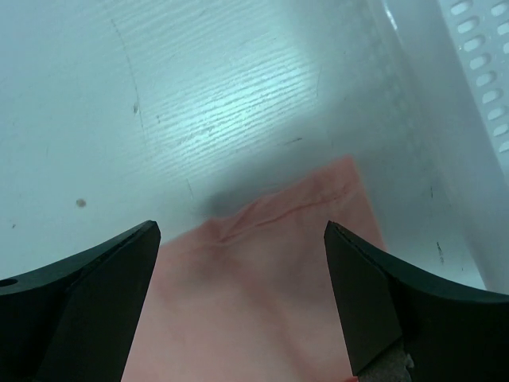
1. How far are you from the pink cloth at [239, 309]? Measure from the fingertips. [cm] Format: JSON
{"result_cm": 8.3}
